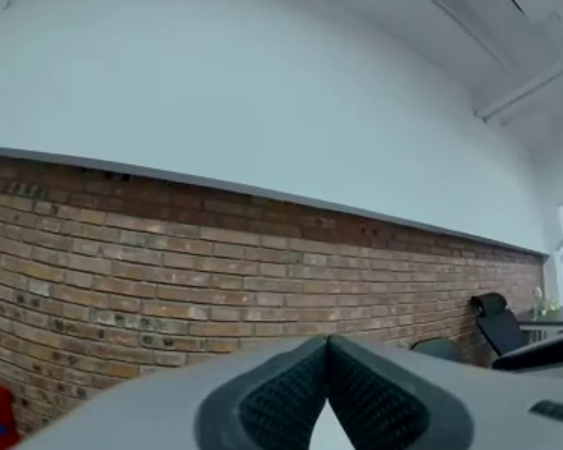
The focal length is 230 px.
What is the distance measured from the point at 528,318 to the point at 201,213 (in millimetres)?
2552

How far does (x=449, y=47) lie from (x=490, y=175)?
49.64 inches

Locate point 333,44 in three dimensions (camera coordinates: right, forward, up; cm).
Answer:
(28.1, 117.9, 112.0)

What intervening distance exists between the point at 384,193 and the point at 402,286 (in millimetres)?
504

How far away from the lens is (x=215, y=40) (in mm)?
920

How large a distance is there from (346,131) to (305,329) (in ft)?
2.990

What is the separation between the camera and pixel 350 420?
81 mm

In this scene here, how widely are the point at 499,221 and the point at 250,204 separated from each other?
1.925 metres

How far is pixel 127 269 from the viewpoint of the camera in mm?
756

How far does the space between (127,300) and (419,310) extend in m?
1.340

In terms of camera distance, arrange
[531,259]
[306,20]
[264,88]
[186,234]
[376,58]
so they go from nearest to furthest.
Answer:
[186,234]
[264,88]
[306,20]
[376,58]
[531,259]

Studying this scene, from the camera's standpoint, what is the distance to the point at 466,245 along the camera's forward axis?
1317 millimetres

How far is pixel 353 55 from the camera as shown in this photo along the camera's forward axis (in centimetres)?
121.4

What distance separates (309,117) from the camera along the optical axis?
0.969 m

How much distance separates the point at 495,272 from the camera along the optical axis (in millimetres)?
1388

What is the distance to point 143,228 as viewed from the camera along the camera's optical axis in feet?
2.643

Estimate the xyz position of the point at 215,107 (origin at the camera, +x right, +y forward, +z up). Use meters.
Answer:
(-0.268, 0.843, 0.454)

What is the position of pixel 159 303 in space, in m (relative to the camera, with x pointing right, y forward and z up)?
(-0.435, 0.761, -0.269)

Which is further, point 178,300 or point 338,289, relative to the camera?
point 338,289

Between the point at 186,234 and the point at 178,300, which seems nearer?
the point at 178,300

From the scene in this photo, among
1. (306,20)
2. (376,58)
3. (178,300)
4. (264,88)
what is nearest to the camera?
(178,300)

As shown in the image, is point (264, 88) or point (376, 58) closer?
point (264, 88)

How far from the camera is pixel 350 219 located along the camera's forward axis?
3.499ft
